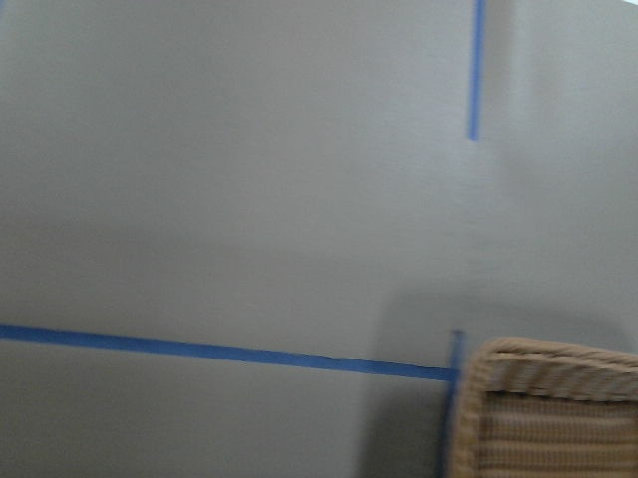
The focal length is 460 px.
camera-to-spot at pixel <223, 415> distance ... 0.332 metres.
viewer distance to the spot at pixel <318, 119> ... 0.388 metres.
viewer distance to the spot at pixel <605, 64> ... 0.470 metres.
range to the spot at pixel <568, 261> ... 0.421 metres.
